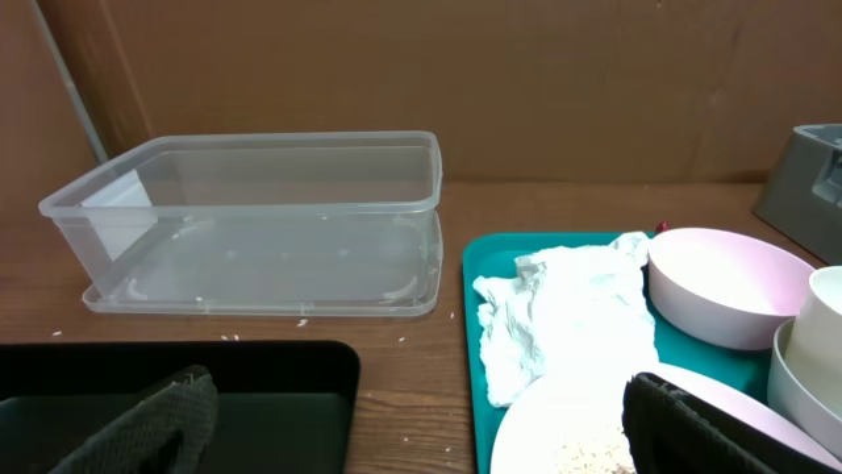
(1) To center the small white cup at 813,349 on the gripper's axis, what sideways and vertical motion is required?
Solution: 22.3 centimetres to the right; 9.0 centimetres down
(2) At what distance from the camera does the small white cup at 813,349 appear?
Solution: 24.1 centimetres
